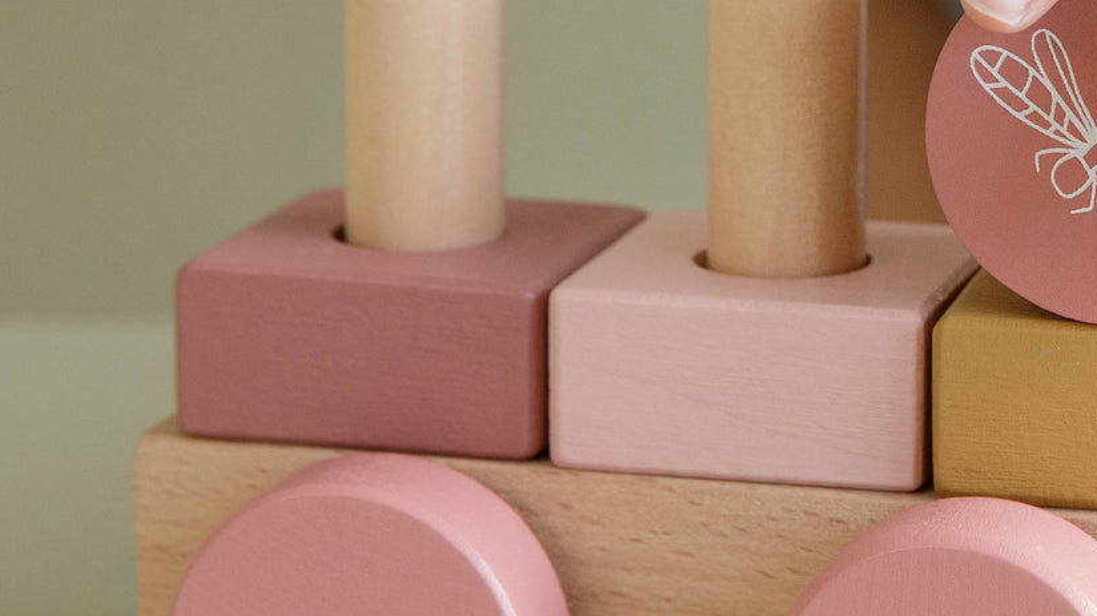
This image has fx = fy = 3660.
Operator: depth of the tall wooden dowel peg at <788, 36>
Use mm.
Robot: The tall wooden dowel peg at <788, 36> sits about 346 mm away.
Operator: Is the separation between the pink wooden block at <378, 331> and the camera under 500 mm?
Robot: yes
Operator: Estimate the distance that separates the tall wooden dowel peg at <788, 36> and the pink wooden block at <378, 331>. Use mm.
Robot: About 49 mm, straight-line.
